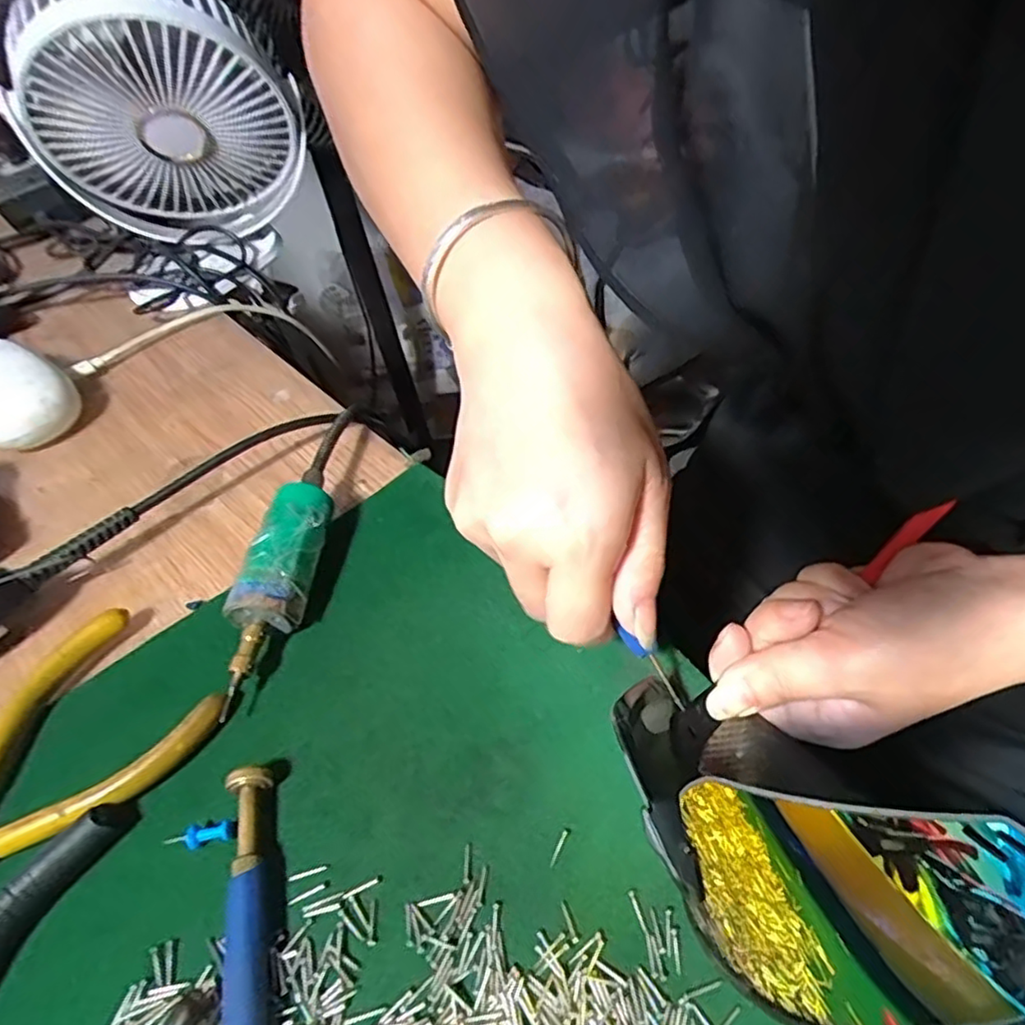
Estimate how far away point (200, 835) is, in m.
0.218
